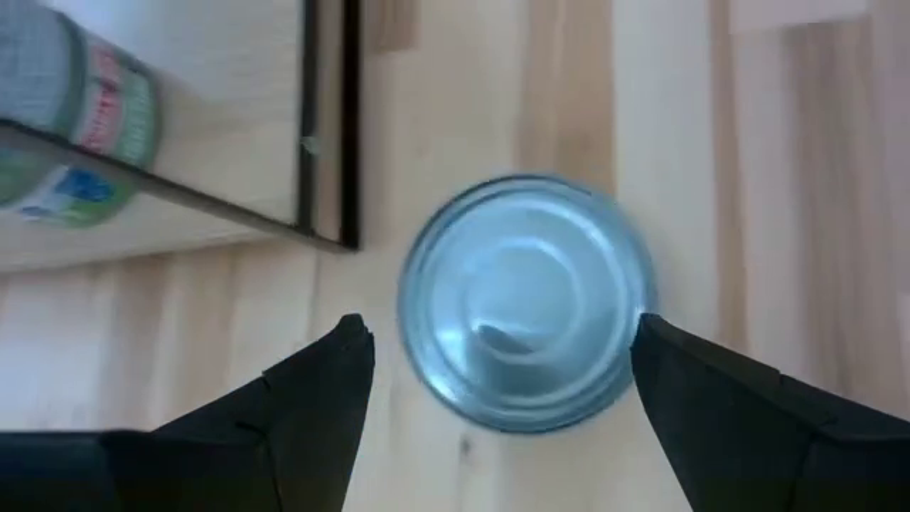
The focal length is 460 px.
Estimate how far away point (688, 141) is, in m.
0.174
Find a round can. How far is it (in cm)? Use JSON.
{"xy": [504, 263], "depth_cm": 18.4}
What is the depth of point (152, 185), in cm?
11.1
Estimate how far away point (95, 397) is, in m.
0.233
